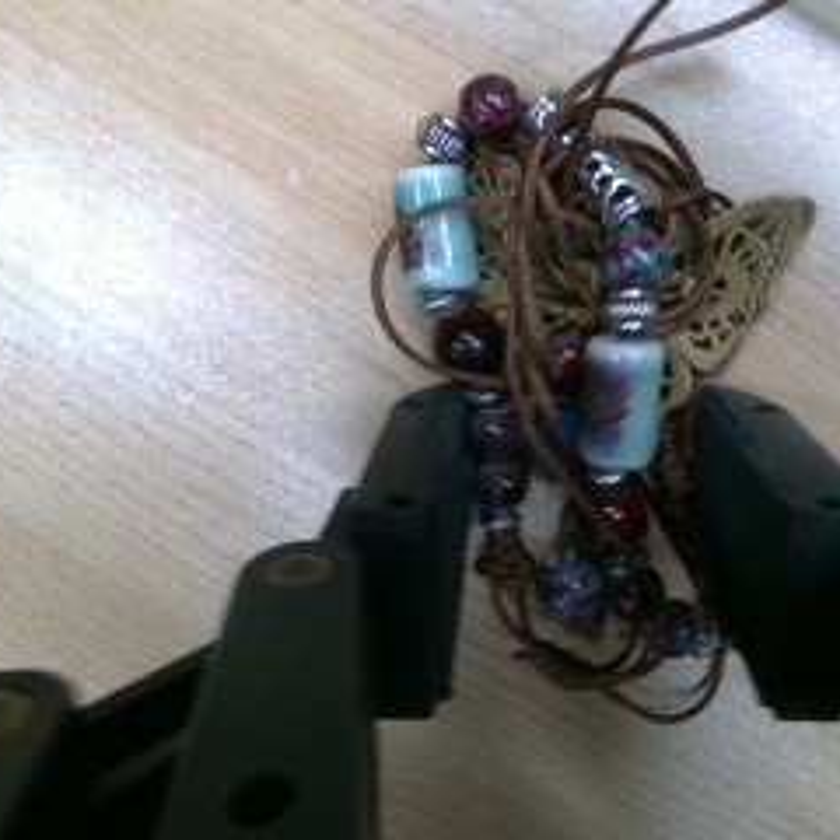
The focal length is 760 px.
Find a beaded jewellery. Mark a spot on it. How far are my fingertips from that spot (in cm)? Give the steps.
Where the fingertips would meet: pixel (580, 463), depth ~ 11.2 cm
Beaded jewellery: pixel (589, 271), depth ~ 8.3 cm
Ahead = object depth - fingertip depth = 8.3 - 11.2 = -2.9 cm
Right of the fingertips ~ -0.1 cm
Down from the fingertips ~ -2.3 cm
Straight-line distance = sqrt(ahead**2 + right**2 + down**2) = sqrt((-2.9)**2 + (-0.1)**2 + (-2.3)**2) = 3.7 cm
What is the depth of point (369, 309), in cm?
10.5
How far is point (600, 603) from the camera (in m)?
0.092
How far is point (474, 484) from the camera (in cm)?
9.0
